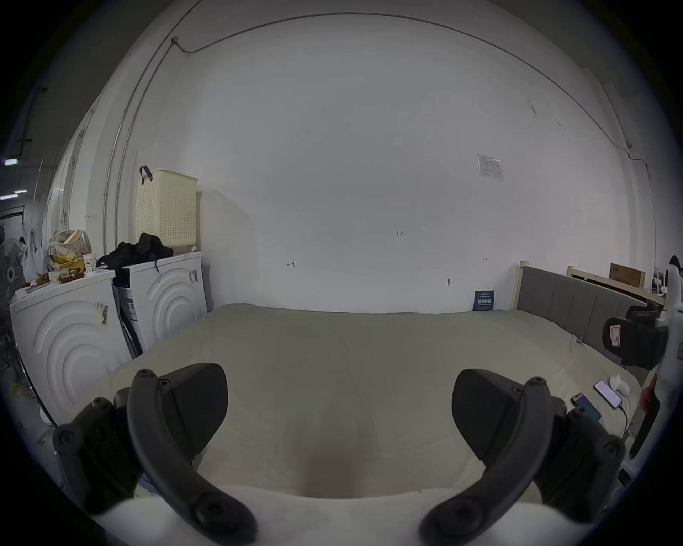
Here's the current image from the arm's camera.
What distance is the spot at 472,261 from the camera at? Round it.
Close to 1.12 m.
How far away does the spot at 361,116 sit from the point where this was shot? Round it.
Looks like 1.00 m.
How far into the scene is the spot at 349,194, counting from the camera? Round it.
Around 1.10 m.
